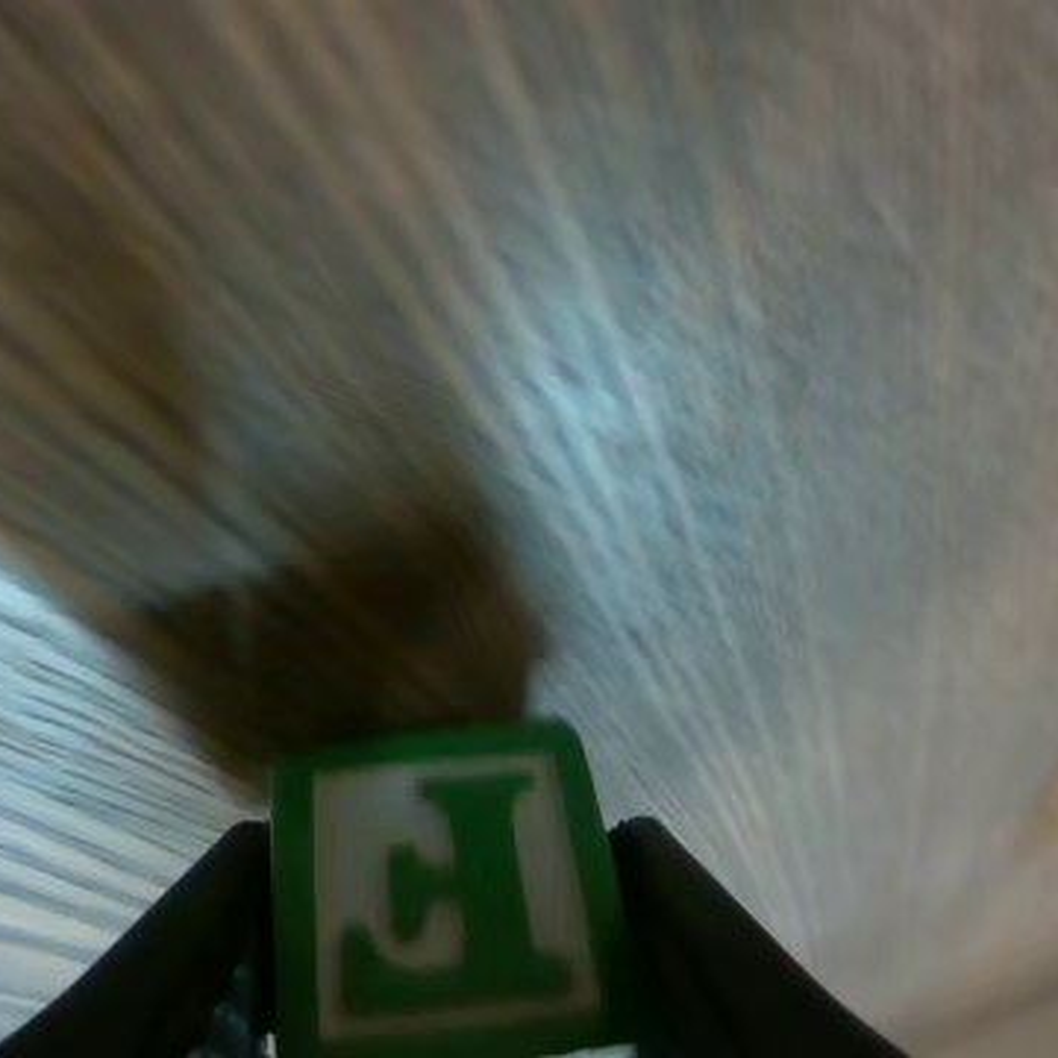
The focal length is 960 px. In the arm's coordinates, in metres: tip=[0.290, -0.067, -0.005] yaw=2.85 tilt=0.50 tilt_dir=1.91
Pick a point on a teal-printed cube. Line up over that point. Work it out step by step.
Teal-printed cube: pixel (445, 891)
Going straight down, the gripper lands at: (412, 777)
Error right in the picture: about -0.002 m
Error up in the picture: about 0.013 m (measured parallel to the ground, though from here the point appears below the landing spot)
Picture right, in the arm's axes = (cos(yaw), sin(yaw)) = (cos(2.85), sin(2.85)) = (-0.958, 0.287)
Picture up, in the arm's axes = (-sin(yaw), cos(yaw)) = (-0.287, -0.958)
Move = error right * picture right + error up * picture up = -0.002 * (-0.958, 0.287) + 0.013 * (-0.287, -0.958) = (-0.002, -0.013) m
Goal = tip + move = (0.290, -0.067) + (-0.002, -0.013) = (0.288, -0.080) m
Length of the move = sqrt((-0.002)^2 + (-0.013)^2) = 0.013 m
Lined up before moving (within 0.02 m)? 0.013 < 0.02, so yes
